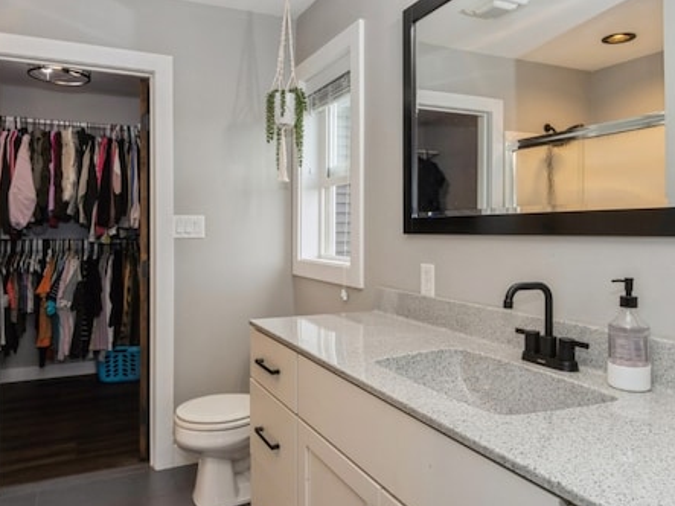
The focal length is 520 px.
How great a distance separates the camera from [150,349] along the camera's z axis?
8.69 feet

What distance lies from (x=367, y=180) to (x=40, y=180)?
2.68 meters

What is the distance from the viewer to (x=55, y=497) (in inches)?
91.1

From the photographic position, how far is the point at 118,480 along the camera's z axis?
2481 mm

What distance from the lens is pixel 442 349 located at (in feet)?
4.91

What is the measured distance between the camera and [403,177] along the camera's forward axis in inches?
77.7

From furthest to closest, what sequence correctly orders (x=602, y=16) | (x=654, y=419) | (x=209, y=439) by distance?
(x=209, y=439) → (x=602, y=16) → (x=654, y=419)

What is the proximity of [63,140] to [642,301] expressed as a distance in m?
3.81

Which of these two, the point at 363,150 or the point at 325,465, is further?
the point at 363,150

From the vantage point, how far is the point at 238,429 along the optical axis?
220cm

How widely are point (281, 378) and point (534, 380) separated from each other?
2.49 feet

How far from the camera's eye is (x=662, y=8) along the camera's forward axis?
1.13m

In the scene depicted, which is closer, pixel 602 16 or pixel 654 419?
pixel 654 419

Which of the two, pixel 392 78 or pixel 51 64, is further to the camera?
pixel 51 64

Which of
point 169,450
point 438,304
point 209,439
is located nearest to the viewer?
point 438,304

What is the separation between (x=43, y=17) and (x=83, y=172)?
157cm

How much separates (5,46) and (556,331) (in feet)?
8.29

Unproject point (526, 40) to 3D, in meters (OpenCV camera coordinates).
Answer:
(0.54, -0.61, 1.49)

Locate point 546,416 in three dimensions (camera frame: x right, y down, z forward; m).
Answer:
(0.37, 0.29, 0.95)

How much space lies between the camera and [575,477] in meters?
0.72

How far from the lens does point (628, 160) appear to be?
1.21m

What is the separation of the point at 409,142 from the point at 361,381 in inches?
41.0

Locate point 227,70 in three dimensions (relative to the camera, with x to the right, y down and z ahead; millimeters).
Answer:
(-597, -991, 2761)
